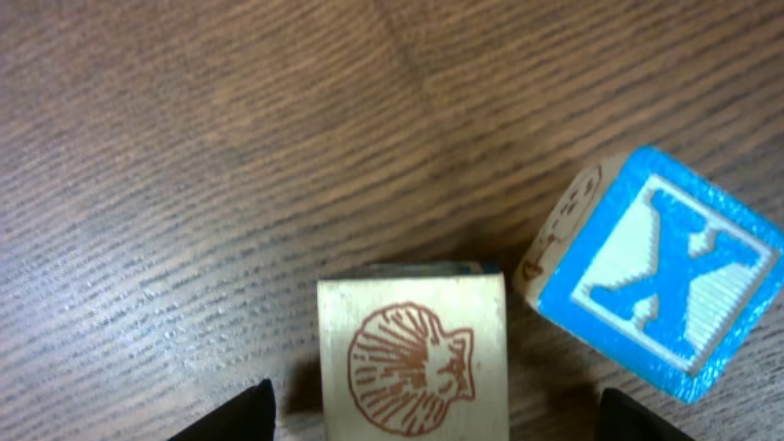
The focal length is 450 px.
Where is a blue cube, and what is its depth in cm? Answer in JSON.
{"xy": [656, 267], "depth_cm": 6.6}
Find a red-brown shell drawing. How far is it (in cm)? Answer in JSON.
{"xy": [409, 371], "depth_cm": 6.9}
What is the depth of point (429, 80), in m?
0.096
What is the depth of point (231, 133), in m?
0.099
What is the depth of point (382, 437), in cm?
7.0
